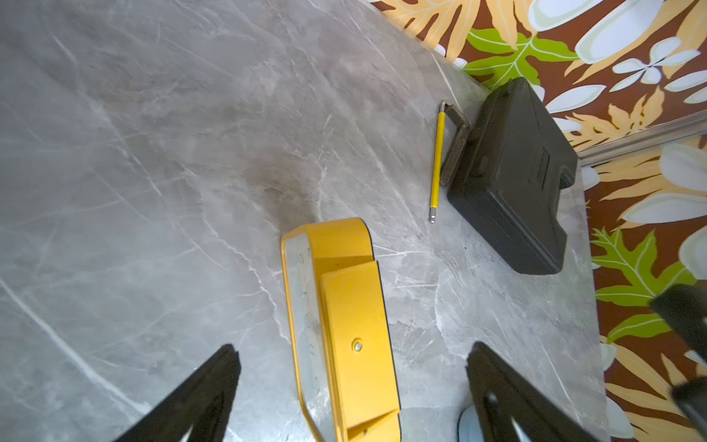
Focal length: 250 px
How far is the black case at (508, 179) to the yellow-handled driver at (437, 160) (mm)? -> Estimated: 92 mm.
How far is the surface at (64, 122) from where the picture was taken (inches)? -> It's 6.9 in away.
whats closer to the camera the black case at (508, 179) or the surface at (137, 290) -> The surface at (137, 290).
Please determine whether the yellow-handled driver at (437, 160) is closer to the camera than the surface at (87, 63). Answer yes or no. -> no
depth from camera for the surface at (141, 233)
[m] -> It's about 0.187 m away.
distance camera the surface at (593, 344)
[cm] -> It's about 48.9 cm away.
